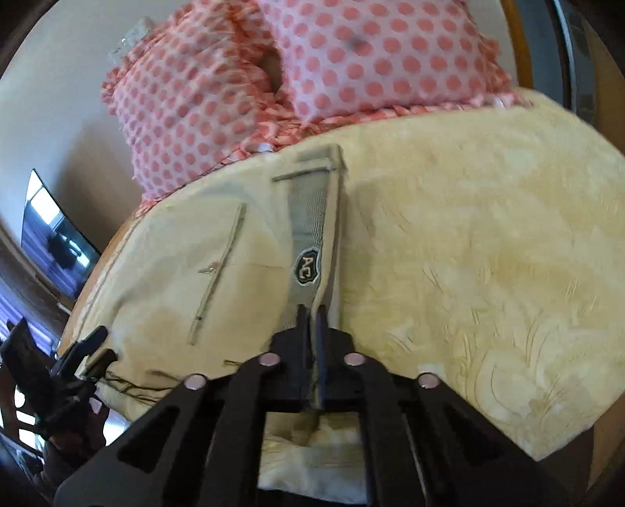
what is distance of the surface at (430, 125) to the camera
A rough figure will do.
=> About 25 centimeters.
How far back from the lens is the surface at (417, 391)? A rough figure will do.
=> Approximately 6 centimeters.
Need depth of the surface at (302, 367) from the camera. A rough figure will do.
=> Roughly 8 centimeters from the viewpoint.
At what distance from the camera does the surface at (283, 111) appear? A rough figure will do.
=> 40 centimeters from the camera.
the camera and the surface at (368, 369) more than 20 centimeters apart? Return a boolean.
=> false
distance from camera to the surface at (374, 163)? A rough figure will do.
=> Approximately 23 centimeters.
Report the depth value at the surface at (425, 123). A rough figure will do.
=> 26 centimeters from the camera.
